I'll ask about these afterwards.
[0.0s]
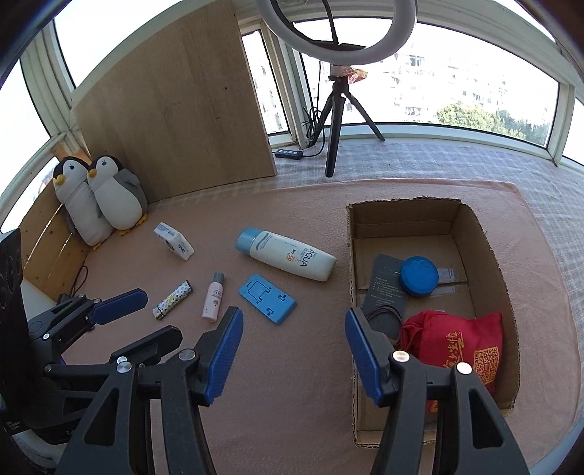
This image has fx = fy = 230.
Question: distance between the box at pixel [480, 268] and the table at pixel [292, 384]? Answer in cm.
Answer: Approximately 25.5 cm

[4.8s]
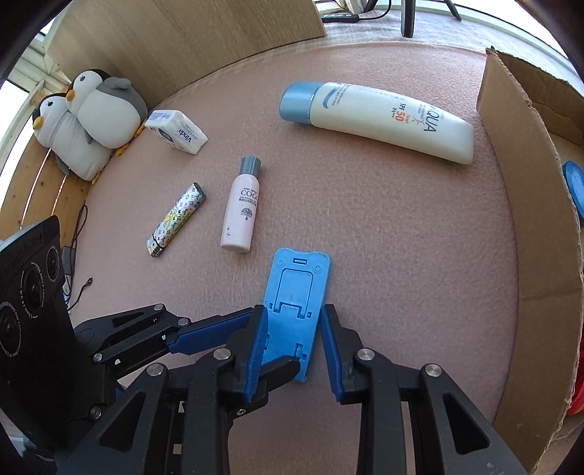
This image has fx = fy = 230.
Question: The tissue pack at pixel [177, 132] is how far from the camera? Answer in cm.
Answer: Approximately 17.4 cm

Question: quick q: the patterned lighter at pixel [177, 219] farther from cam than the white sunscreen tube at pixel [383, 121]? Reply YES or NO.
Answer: YES

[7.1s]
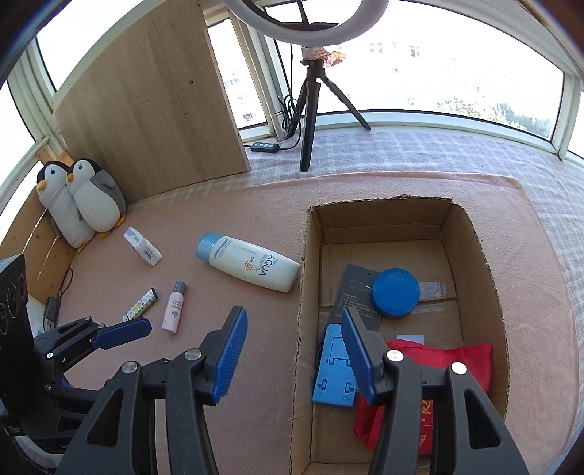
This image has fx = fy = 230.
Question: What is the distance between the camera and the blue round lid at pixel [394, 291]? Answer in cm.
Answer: Approximately 19.9 cm

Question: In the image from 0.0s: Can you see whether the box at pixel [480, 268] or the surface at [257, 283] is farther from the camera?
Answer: The surface at [257, 283]

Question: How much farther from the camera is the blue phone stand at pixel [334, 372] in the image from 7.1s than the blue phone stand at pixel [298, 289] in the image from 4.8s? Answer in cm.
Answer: 5.0 cm

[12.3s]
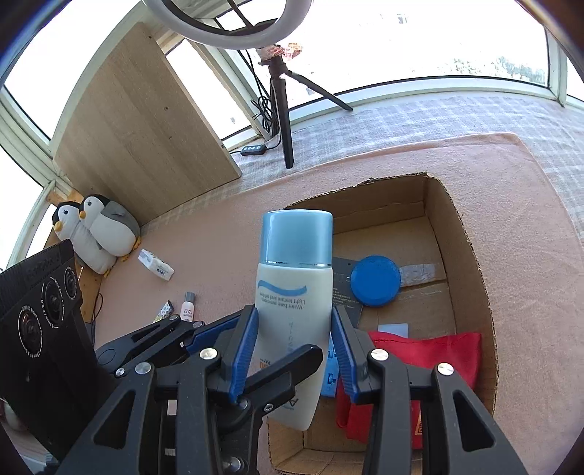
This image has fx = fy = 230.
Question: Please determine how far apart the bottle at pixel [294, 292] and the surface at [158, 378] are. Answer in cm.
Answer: Approximately 7.2 cm

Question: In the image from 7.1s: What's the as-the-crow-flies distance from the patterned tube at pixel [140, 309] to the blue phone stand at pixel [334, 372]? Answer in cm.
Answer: Approximately 28.3 cm

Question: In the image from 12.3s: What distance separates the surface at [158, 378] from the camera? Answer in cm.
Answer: Approximately 6.3 cm

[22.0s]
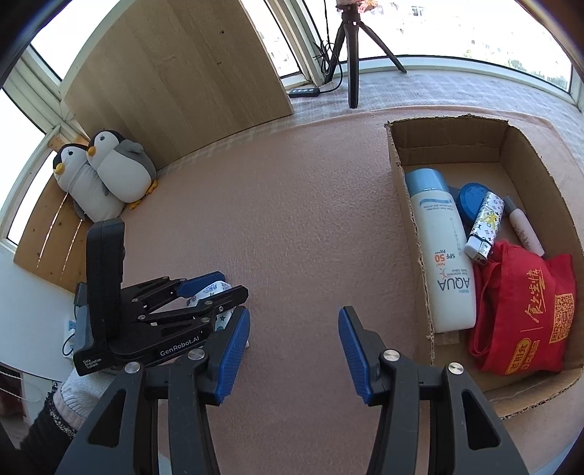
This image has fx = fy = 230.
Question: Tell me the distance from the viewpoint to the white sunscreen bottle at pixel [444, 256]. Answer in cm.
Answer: Approximately 13.7 cm

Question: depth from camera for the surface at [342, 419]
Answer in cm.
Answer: Approximately 15.1 cm

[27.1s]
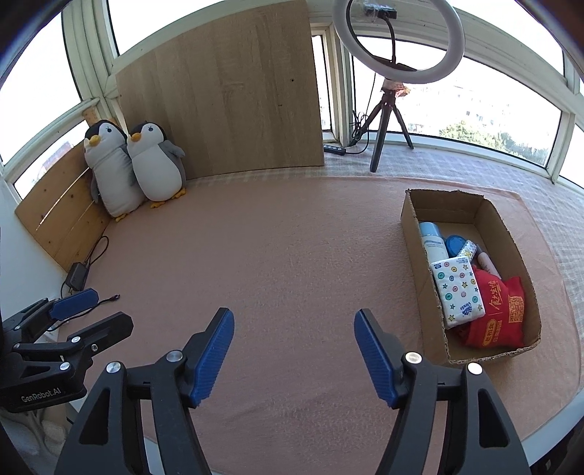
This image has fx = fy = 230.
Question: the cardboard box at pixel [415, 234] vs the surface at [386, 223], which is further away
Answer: The surface at [386, 223]

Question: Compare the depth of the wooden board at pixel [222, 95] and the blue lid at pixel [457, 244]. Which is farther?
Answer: The wooden board

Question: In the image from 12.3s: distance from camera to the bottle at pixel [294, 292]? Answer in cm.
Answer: Approximately 10.7 cm

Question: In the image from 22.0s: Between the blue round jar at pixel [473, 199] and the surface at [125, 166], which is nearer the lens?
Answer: The blue round jar at pixel [473, 199]

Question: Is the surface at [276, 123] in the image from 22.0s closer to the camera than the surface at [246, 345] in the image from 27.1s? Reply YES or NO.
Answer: NO

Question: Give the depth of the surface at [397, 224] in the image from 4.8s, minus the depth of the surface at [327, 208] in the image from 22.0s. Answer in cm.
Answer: -12.2 cm

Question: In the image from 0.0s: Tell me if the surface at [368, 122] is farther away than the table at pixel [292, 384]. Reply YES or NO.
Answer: YES

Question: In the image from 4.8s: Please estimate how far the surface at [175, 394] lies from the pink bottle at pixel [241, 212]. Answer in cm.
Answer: Approximately 11.2 cm

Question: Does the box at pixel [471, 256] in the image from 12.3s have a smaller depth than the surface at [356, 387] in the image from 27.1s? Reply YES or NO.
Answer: YES

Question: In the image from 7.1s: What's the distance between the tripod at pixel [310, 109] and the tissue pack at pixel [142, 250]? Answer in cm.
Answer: Approximately 34.9 cm

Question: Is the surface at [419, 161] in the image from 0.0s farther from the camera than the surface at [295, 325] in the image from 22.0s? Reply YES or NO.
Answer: YES

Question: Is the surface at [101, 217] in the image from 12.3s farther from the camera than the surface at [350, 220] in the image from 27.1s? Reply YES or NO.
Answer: YES

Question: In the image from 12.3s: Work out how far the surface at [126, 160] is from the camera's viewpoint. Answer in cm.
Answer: Approximately 38.8 cm

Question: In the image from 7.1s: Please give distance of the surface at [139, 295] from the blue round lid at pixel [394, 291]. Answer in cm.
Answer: Approximately 36.4 cm

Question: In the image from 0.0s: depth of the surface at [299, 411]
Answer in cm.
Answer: Approximately 19.6 cm

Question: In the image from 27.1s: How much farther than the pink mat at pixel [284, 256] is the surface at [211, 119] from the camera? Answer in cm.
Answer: Approximately 10.0 cm

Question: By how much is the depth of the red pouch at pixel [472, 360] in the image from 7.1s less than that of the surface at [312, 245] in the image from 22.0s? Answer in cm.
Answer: 10.2 cm

